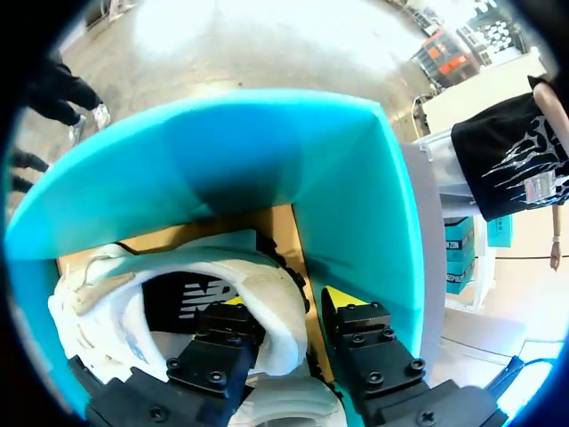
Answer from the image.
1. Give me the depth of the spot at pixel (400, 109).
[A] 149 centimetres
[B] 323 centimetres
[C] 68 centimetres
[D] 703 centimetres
A
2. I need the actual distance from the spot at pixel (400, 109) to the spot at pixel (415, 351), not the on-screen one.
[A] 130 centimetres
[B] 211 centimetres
B
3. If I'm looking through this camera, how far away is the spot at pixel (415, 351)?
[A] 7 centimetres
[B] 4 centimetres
A
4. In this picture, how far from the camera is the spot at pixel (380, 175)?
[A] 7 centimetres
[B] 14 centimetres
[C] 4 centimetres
A
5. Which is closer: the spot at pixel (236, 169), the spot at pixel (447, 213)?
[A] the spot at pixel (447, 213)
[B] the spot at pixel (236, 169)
B
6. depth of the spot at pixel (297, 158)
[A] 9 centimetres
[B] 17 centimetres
A
